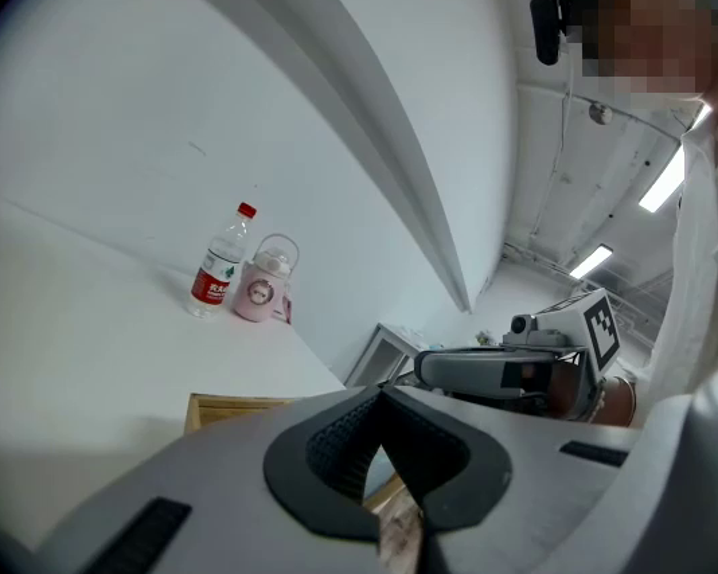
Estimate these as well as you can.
For my depth test, please say which of the surface at (350, 179) and the surface at (496, 332) is the farther object. Answer in a sentence.
Of the surface at (350, 179) and the surface at (496, 332), the one sitting further away is the surface at (496, 332).
Between the surface at (383, 217) and the surface at (281, 121), which is further from where the shot was taken? Answer in a sentence.
Between the surface at (281, 121) and the surface at (383, 217), the greater distance from the camera belongs to the surface at (383, 217).
i need the depth for the surface at (397, 336)
(in inches) Answer in a sentence.
From the viewpoint of this photo, the surface at (397, 336) is 51.0 in away.
